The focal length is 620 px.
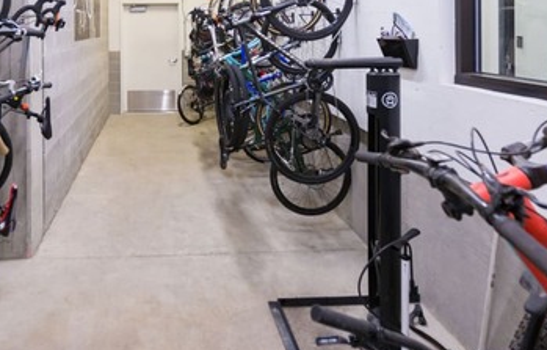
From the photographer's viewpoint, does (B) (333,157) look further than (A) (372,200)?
Yes

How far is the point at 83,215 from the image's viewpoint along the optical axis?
4.26 m

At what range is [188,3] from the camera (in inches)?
399

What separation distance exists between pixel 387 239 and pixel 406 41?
989 millimetres

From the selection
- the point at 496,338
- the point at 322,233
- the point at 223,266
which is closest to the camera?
the point at 496,338

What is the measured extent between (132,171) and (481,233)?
3.86 metres

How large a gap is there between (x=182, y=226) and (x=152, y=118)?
546cm

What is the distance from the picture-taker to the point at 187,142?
7.16 m

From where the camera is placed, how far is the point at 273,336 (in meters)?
2.63

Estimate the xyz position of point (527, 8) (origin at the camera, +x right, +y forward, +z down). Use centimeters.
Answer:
(93, 245, -62)

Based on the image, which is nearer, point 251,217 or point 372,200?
point 372,200

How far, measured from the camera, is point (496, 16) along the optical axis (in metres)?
2.61

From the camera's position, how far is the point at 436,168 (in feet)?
3.43

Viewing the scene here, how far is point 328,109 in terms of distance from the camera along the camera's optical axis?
3.92m

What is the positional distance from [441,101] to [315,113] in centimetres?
122

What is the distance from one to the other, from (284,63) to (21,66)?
1740 millimetres

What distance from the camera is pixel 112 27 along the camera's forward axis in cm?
988

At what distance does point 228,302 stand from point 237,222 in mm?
1301

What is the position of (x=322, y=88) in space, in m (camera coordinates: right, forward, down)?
(0.28, 3.80, -0.52)

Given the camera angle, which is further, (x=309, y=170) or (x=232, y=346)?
(x=309, y=170)

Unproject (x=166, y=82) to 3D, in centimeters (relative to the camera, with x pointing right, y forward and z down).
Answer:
(-179, 1031, -155)

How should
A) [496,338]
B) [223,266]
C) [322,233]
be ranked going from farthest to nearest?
1. [322,233]
2. [223,266]
3. [496,338]

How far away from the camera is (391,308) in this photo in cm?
241
